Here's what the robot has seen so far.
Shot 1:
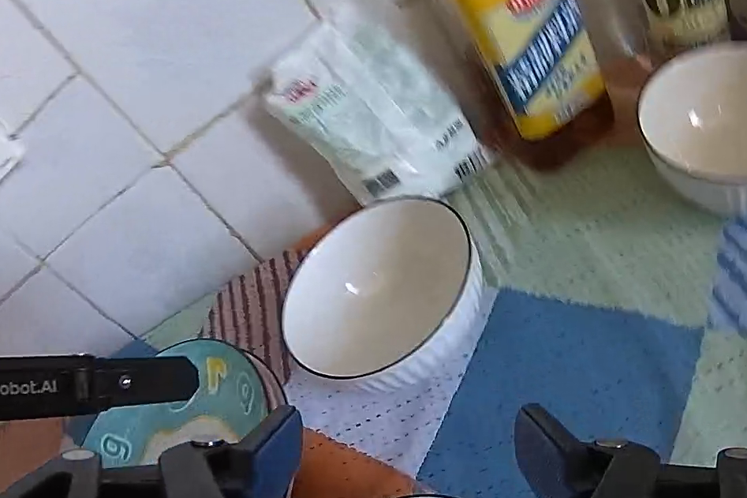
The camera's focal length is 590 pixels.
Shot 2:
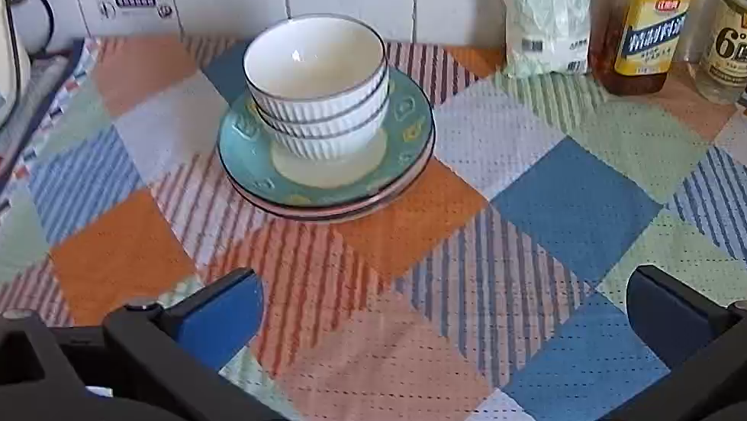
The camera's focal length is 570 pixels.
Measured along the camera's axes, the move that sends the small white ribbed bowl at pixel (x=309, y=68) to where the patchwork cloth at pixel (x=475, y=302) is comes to 141 millimeters to the right, 189 millimeters down and 51 millimeters back.
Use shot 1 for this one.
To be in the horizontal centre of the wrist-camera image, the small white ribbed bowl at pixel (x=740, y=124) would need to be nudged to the left.
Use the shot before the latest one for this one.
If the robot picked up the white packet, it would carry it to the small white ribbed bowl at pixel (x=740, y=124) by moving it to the right in the frame.
